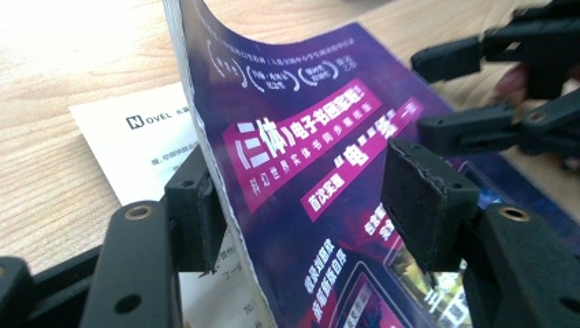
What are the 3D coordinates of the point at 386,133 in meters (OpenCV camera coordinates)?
(0.053, -0.017, 0.163)

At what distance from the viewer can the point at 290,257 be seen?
114mm

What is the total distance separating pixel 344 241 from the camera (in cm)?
12.4

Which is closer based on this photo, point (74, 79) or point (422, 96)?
point (74, 79)

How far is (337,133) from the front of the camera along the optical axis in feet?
0.507

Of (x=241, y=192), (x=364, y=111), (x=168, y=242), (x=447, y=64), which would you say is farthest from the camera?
(x=447, y=64)

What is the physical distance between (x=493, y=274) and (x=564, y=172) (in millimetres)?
187

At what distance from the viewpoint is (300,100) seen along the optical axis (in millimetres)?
160

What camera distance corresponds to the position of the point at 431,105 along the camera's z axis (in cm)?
18.4

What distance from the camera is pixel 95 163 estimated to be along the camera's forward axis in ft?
0.417

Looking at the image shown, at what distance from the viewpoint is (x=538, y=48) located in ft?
0.537

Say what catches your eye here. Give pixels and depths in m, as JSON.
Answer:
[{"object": "white printed sheet", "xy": [137, 135], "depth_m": 0.138}, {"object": "book", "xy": [300, 135], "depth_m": 0.147}]

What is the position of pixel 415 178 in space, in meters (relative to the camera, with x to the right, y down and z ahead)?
(0.036, 0.004, 0.085)

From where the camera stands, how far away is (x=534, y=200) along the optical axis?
0.529 feet

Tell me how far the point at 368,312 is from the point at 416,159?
63mm

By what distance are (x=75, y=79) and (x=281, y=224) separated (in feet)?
0.409

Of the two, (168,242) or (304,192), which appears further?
(304,192)

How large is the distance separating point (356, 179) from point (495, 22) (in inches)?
10.26
